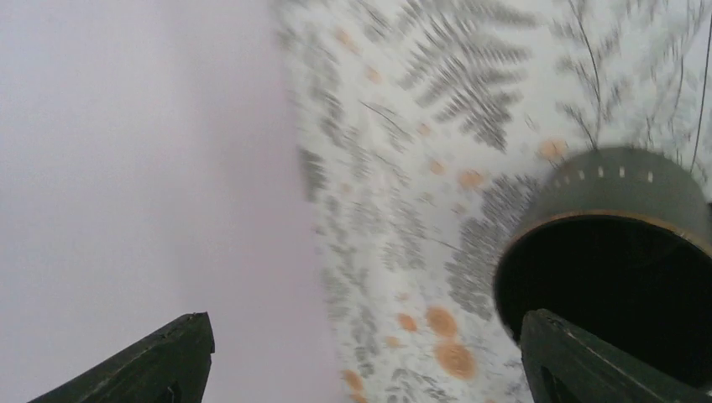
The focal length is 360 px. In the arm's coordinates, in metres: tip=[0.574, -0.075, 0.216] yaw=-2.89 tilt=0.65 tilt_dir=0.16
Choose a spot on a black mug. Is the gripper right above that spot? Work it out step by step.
Black mug: at (613, 243)
Going straight down, the gripper lands at: (541, 162)
Offset right in the picture: about 0.049 m
Offset up in the picture: about -0.043 m
Picture right, in the arm's axes = (cos(yaw), sin(yaw)) = (cos(-2.89), sin(-2.89)) = (-0.969, -0.249)
Picture up, in the arm's axes = (-sin(yaw), cos(yaw)) = (0.249, -0.969)
Move = offset right * picture right + offset up * picture up = 0.049 * (-0.969, -0.249) + (-0.043) * (0.249, -0.969) = (-0.058, 0.029) m
New position = tip + move = (0.574, -0.075) + (-0.058, 0.029) = (0.516, -0.046) m
Distance to move = sqrt((-0.058)^2 + 0.029^2) = 0.065 m
Lined up (within 0.02 m)? 0.065 >= 0.02, so no
